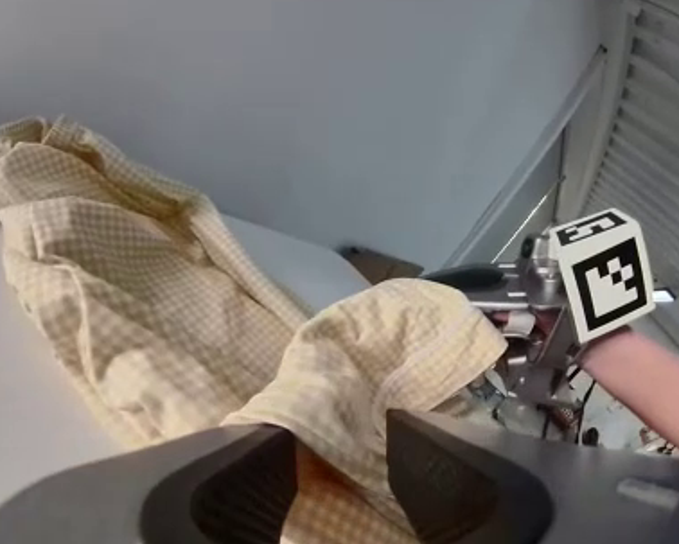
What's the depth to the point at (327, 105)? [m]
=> ~0.491 m
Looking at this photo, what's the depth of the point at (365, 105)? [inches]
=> ~21.3 in
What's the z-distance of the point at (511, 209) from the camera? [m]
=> ~2.142 m
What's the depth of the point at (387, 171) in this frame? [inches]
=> ~28.3 in
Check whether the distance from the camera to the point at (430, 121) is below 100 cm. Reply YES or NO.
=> YES
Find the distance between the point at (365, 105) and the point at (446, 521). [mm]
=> ~650 mm
